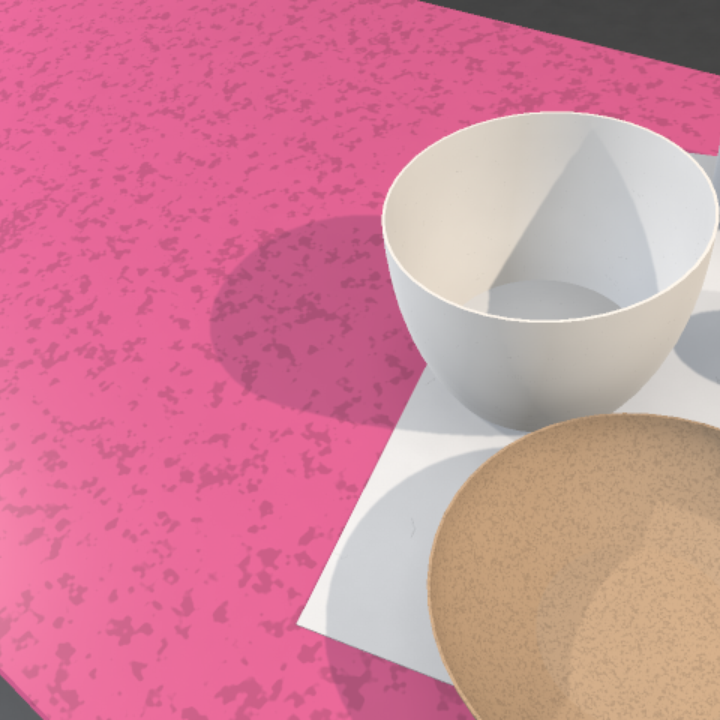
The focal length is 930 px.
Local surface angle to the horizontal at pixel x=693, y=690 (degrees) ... 0
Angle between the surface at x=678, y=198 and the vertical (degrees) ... 4
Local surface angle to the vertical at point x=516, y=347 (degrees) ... 2
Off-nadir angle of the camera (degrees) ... 42
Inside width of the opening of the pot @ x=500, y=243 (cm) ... 15.0
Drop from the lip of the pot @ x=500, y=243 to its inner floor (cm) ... 10.1
